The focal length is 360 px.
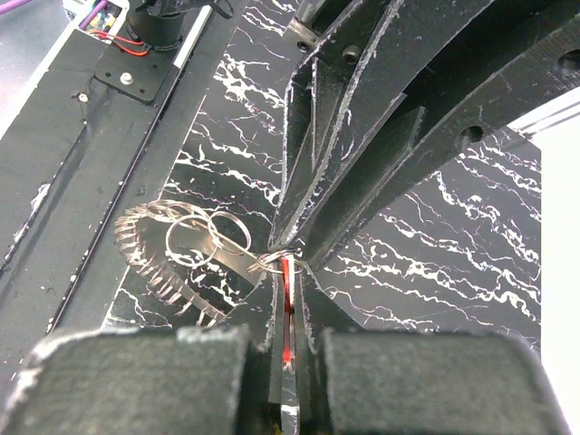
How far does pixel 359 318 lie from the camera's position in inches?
19.38

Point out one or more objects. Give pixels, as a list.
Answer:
- keyring [276,263]

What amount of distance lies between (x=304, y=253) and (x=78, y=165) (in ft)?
1.13

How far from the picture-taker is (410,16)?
93 millimetres

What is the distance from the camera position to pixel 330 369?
0.03 metres

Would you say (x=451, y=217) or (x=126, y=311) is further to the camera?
(x=451, y=217)

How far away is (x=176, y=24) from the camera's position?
16.38 inches

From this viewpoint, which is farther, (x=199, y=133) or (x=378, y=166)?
(x=199, y=133)

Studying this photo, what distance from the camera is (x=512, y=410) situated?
2.9cm

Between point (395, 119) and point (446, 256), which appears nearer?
point (395, 119)

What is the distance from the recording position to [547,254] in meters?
0.70

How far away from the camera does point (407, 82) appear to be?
10.6cm

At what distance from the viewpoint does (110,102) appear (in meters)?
0.41

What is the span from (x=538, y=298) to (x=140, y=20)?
2.599ft

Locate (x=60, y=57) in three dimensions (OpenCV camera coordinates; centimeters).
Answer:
(-26.7, -18.8, 40.2)

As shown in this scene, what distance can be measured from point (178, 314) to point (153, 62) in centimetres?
31.0

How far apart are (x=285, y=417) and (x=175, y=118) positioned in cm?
42.8

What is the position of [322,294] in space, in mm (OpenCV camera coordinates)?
(8, 21, 103)
